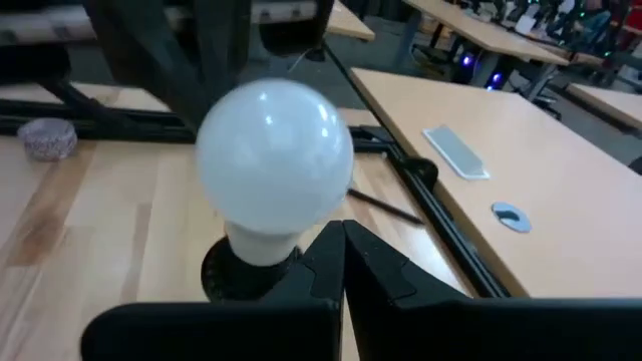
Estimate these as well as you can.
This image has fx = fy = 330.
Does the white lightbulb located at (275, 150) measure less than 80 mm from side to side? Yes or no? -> yes
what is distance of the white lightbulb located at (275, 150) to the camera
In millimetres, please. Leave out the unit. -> 99
